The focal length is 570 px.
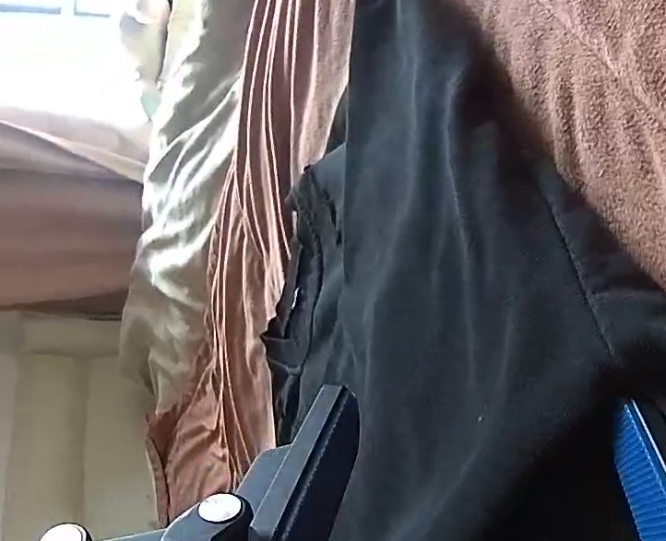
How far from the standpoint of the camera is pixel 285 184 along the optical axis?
53.7 centimetres

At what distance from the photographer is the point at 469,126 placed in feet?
0.65

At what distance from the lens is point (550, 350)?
134 millimetres

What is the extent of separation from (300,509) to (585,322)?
83 mm

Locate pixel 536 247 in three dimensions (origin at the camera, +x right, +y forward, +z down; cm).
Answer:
(5.7, 15.8, -0.6)

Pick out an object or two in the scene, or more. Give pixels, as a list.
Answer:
- shirt [453,203]

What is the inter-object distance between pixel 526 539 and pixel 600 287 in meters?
0.08

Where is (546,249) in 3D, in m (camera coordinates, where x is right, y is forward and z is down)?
(0.059, 0.156, -0.006)

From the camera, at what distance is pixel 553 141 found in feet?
0.63

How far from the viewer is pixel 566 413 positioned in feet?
0.40

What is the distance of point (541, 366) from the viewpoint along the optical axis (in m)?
0.13

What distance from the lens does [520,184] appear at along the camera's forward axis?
0.18m

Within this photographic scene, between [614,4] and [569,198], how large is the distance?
6.8cm

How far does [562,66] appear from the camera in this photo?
0.615 ft
